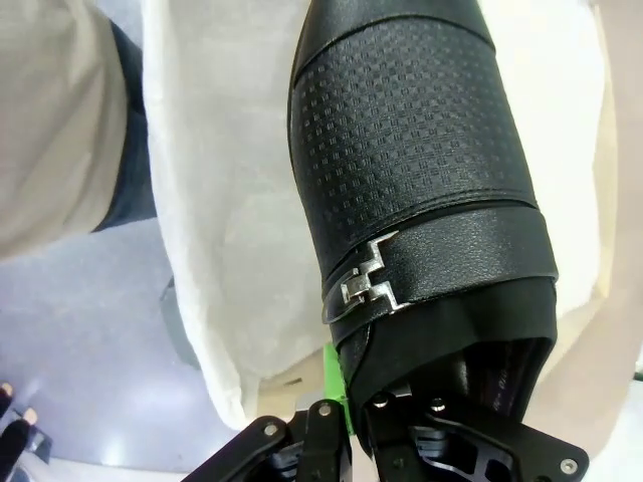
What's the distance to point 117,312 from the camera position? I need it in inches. It's about 50.1 inches away.
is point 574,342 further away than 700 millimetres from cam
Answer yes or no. no
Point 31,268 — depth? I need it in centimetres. It's 119.7 centimetres away.
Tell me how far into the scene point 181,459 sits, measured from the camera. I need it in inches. Roughly 59.8 inches.
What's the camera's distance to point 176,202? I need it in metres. Around 0.201 metres.
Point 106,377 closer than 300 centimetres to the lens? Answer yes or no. yes
